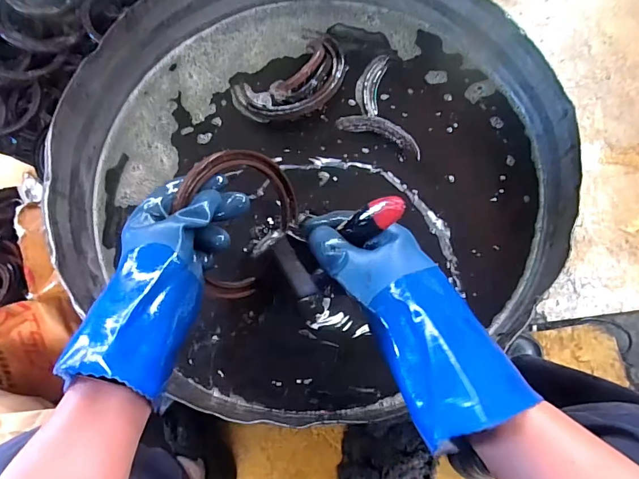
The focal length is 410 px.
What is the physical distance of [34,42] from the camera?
767 mm

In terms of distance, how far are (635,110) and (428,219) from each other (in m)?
0.65

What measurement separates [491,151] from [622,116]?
0.53 m

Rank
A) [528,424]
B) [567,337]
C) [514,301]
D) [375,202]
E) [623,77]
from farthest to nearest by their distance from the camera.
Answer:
[623,77] > [567,337] > [514,301] > [375,202] > [528,424]

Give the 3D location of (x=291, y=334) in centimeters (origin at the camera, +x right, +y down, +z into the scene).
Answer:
(-3.1, 10.7, 46.0)

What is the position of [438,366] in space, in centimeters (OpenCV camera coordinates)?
(7.8, 8.3, 26.8)

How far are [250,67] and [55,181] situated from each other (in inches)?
10.94

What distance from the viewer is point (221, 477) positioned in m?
0.65

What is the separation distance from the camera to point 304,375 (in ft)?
1.48

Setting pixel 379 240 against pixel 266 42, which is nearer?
pixel 379 240

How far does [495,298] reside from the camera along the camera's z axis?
1.518 feet

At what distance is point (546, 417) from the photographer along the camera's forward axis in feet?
0.90

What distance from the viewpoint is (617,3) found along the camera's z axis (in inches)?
35.43

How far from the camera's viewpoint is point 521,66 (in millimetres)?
493

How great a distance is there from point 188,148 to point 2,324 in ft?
1.09

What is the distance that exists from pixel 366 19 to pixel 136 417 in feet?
1.80

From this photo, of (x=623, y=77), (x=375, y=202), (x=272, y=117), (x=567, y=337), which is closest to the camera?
(x=375, y=202)

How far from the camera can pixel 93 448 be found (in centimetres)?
27.2

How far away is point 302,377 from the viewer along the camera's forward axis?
1.473 ft

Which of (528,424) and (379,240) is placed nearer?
(528,424)

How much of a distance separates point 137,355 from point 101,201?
28.4 cm

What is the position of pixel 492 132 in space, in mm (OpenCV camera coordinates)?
(218, -135, 517)

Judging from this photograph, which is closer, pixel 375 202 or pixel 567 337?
pixel 375 202
